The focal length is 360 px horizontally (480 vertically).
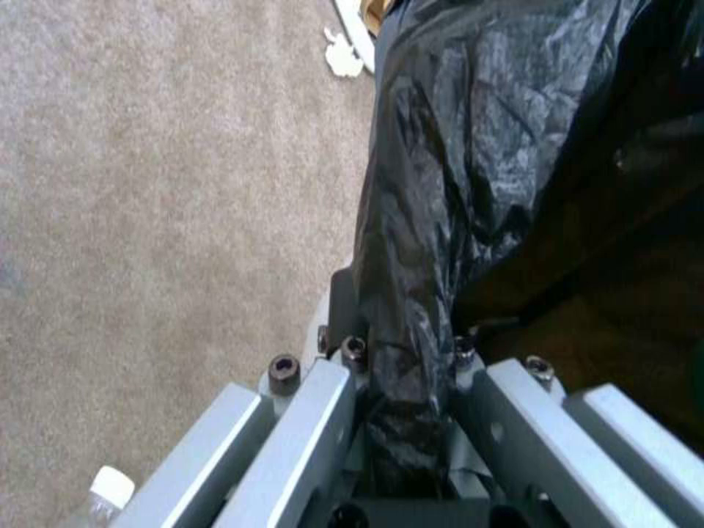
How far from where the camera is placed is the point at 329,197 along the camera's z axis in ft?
2.168

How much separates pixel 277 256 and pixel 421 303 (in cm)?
46.5

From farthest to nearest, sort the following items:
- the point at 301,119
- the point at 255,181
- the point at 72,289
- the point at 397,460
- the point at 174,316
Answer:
the point at 301,119
the point at 255,181
the point at 174,316
the point at 72,289
the point at 397,460

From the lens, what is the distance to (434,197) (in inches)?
4.16

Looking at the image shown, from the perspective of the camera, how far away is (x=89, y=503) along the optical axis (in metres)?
0.310

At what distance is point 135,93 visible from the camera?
1.474ft

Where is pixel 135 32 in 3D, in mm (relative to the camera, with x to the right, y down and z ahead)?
(-285, -227, 467)

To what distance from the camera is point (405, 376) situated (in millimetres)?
97

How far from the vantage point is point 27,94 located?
1.209 ft

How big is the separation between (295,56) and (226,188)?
286mm

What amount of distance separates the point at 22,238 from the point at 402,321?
1.337 ft

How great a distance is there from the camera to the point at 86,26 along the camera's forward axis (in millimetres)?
426

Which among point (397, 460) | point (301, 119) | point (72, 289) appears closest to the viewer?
point (397, 460)

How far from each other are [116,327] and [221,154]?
0.228m

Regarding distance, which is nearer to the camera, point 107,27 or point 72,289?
point 72,289

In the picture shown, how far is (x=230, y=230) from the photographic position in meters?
0.500

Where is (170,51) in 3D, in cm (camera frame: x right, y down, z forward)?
(-25.4, -22.1, 49.8)

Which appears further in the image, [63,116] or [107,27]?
[107,27]

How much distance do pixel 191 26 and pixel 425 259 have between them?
1.861ft

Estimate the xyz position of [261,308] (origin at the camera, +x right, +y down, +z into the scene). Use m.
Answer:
(-0.127, 0.048, 0.506)

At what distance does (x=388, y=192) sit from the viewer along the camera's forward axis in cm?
11.0

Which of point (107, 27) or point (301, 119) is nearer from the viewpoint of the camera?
point (107, 27)

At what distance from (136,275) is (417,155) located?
0.395 m
